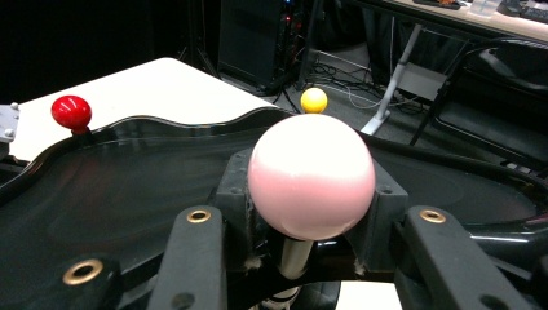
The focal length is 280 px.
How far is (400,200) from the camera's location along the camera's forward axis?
0.249 feet

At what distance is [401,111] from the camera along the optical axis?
1863 mm

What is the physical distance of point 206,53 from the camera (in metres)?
1.569

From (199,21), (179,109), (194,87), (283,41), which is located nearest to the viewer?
(179,109)

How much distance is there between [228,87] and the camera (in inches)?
23.68

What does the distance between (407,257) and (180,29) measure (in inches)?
67.30

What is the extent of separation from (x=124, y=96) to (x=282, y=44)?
128.7cm

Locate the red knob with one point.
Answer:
[70, 113]

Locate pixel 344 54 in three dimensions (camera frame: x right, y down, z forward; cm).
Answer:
(54.1, -76.1, 214.0)

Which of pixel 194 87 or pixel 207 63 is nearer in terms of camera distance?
pixel 194 87

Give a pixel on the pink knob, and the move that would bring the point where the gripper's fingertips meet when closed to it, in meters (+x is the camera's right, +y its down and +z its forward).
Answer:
(310,175), offset (0.000, -0.001, -0.043)

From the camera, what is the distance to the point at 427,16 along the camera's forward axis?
0.951 metres

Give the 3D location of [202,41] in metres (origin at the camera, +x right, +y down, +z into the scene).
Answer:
(-0.391, -0.617, 1.535)

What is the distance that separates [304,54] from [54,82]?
1.148m

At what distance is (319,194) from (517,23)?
1.240m

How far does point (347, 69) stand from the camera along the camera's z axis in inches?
86.12

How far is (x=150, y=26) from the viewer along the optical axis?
1404 mm

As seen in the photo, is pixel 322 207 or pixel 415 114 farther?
pixel 415 114

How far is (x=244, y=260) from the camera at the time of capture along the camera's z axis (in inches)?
3.12
